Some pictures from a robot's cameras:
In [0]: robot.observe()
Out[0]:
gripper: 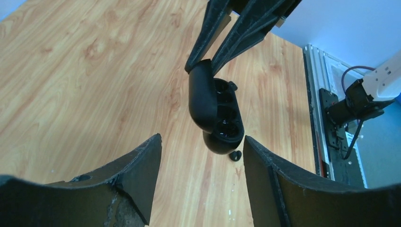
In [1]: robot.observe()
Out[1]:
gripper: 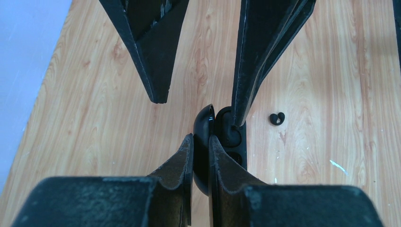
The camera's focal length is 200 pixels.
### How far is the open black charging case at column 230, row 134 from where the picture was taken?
Around 5.9 inches.

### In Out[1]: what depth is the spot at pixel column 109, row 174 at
Around 14.5 inches.

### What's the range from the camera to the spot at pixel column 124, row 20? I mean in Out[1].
It's about 3.6 inches away.

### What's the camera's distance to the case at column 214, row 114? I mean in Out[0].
It's roughly 4.7 inches from the lens.

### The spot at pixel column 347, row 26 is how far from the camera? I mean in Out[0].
26.7 inches, roughly.

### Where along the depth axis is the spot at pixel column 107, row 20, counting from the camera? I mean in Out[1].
Looks like 18.1 inches.

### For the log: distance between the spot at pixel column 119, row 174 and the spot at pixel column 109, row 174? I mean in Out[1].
I get 0.8 inches.

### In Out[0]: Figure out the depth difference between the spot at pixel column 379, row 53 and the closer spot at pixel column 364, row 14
Depth difference is 4.2 inches.

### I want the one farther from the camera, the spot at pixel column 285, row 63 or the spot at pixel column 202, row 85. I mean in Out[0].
Looks like the spot at pixel column 285, row 63.

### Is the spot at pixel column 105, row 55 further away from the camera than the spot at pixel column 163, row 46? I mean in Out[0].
No.

